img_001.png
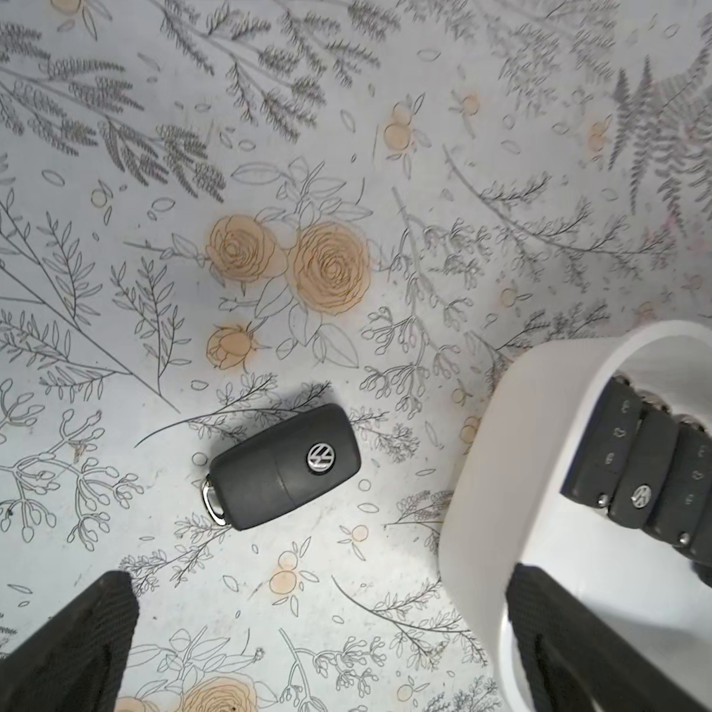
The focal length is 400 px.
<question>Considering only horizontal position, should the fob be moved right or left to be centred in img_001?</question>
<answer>left</answer>
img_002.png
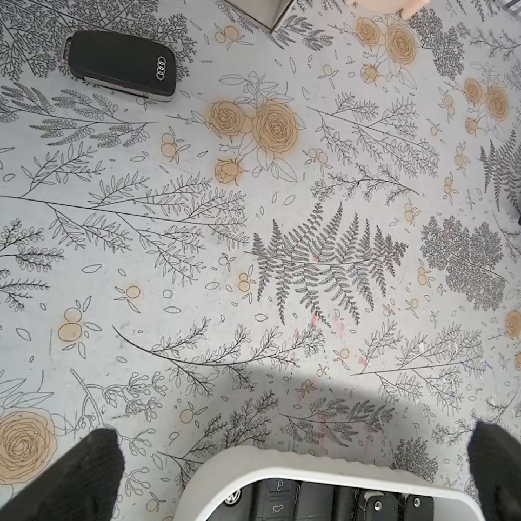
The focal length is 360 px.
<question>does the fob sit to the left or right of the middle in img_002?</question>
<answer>left</answer>
